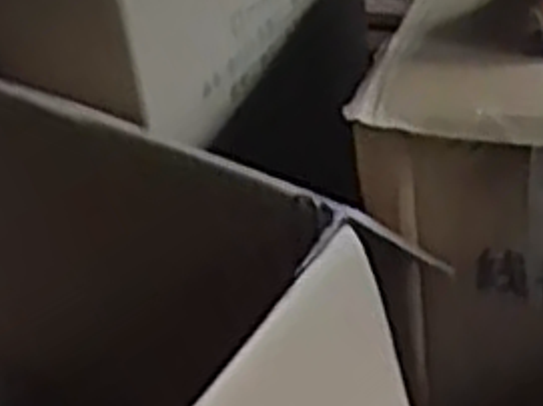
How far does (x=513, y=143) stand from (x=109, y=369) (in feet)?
1.18

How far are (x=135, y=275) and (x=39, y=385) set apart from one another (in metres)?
0.14

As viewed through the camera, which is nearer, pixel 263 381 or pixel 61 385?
pixel 263 381

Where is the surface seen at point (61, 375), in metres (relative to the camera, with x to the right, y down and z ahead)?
(-0.144, 0.118, 0.901)

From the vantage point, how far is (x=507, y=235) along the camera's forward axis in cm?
71.1

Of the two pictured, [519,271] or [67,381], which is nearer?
[519,271]

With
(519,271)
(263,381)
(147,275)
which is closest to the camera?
(263,381)

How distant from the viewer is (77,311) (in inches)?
33.76

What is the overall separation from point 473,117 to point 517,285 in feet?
0.39

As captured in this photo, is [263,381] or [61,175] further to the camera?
[61,175]

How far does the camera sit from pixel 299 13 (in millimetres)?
1000

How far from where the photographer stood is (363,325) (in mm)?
569

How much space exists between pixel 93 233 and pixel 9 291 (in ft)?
0.31

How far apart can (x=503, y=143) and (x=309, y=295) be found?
0.17m

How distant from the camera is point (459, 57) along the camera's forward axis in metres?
0.70

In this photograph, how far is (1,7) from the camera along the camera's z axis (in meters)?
0.88

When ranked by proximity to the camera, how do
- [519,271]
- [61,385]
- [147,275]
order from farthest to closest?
[61,385] → [147,275] → [519,271]

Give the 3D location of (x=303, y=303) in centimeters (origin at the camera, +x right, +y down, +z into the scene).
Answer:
(1.4, 4.3, 55.2)

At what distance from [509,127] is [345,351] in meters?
0.17

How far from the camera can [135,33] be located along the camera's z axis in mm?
821

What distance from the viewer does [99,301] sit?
84.4 centimetres

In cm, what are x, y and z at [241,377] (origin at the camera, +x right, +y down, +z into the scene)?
(-1.2, 7.0, 52.3)

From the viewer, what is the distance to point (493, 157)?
0.68 m
